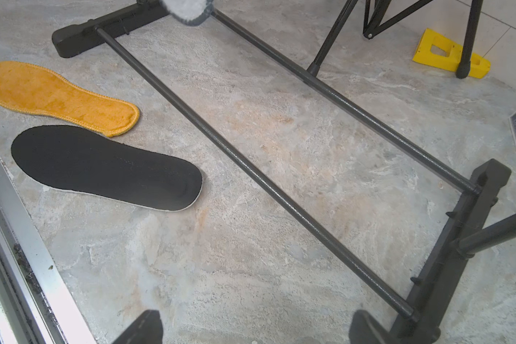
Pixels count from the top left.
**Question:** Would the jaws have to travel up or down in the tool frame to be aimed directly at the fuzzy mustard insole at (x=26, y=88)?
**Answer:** up

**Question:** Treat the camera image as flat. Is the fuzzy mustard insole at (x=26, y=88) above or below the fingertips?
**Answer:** above

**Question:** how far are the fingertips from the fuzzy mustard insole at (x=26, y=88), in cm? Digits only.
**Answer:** 43.8

